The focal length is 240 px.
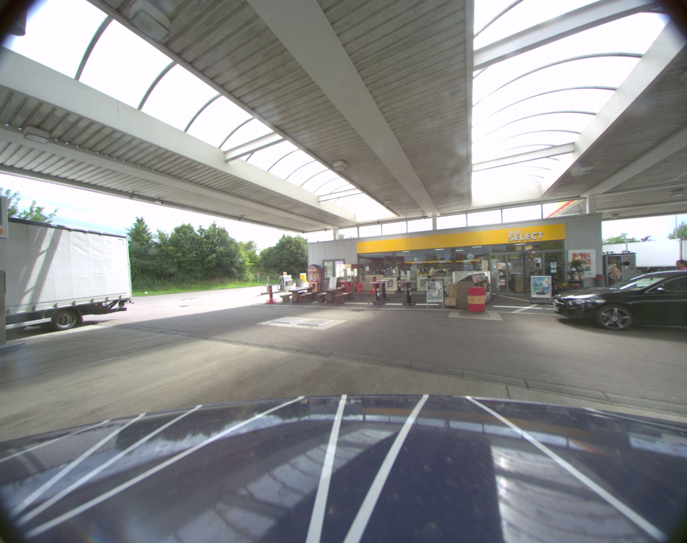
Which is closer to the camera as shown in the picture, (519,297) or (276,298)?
(519,297)

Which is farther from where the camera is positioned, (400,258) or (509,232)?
(400,258)

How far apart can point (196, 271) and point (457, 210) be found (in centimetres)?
2989

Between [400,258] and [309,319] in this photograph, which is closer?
[309,319]

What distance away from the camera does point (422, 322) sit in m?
7.97

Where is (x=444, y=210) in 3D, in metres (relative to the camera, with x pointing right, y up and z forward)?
(5.63, 3.61, 13.58)

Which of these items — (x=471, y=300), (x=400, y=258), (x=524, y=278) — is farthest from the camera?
(x=400, y=258)

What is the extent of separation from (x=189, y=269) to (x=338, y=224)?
2239 centimetres

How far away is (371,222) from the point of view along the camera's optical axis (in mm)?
16403

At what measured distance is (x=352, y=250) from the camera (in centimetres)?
1760

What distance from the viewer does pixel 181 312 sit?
1332 cm

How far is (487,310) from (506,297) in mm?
4566

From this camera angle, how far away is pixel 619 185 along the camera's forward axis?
994 cm

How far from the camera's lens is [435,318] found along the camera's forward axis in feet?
28.3

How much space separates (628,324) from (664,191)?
1154cm

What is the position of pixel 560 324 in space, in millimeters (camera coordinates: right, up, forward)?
(6553, -1525, 7327)

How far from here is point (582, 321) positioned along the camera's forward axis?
6.24 m

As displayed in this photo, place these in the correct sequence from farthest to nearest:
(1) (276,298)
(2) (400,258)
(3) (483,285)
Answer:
(2) (400,258), (1) (276,298), (3) (483,285)

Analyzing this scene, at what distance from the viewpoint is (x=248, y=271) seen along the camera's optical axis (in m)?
36.7

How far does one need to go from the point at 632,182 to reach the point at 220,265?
36687mm

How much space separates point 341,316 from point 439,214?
351 inches

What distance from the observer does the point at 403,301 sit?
13375mm

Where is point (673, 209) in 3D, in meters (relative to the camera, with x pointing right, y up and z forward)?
(21.43, 4.19, 15.74)
